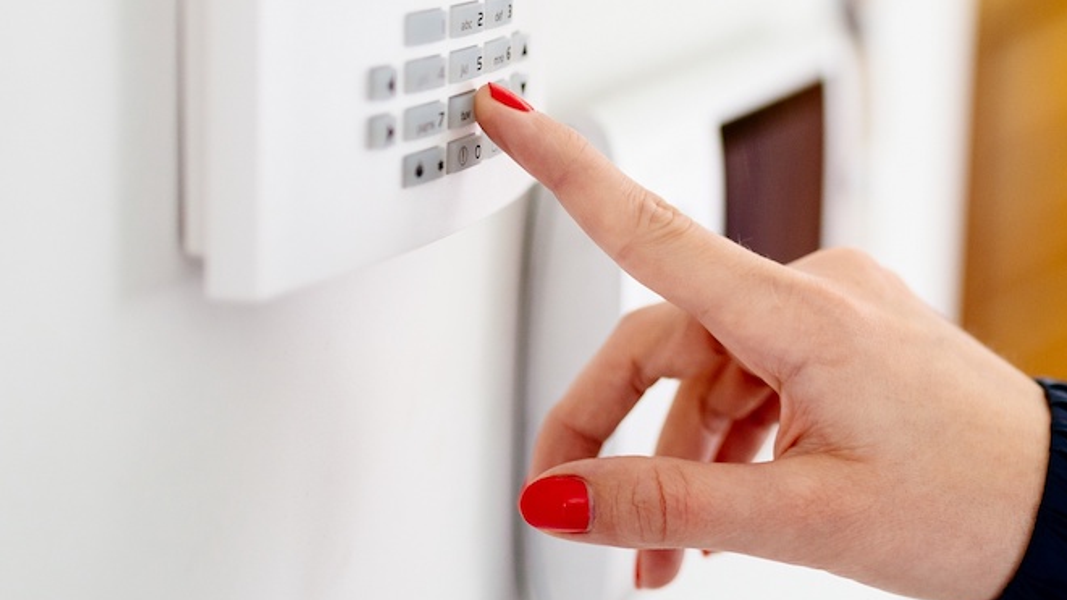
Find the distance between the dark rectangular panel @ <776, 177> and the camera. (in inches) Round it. 33 inches.
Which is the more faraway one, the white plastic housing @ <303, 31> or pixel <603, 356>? Pixel <603, 356>.
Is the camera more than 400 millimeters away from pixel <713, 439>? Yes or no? Yes.
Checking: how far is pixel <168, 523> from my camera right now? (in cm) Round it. 52 centimeters.
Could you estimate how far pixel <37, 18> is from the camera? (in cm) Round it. 47 centimeters.
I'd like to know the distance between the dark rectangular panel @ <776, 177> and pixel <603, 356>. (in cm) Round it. 21 centimeters.
